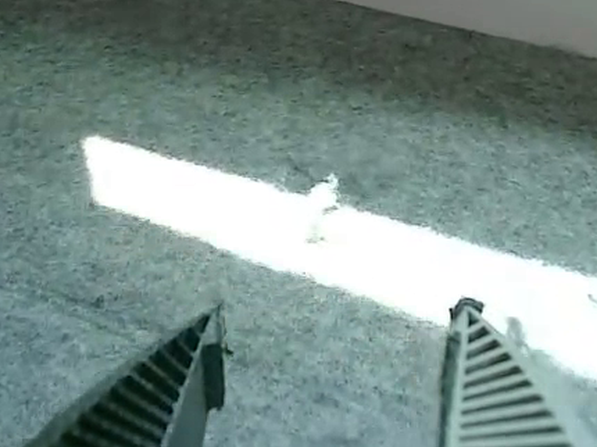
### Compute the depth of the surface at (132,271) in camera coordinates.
0.250 meters from the camera.

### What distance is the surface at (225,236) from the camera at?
Looks like 0.269 meters.

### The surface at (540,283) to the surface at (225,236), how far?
roughly 0.134 meters

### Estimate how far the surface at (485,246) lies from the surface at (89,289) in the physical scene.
About 0.170 meters apart.

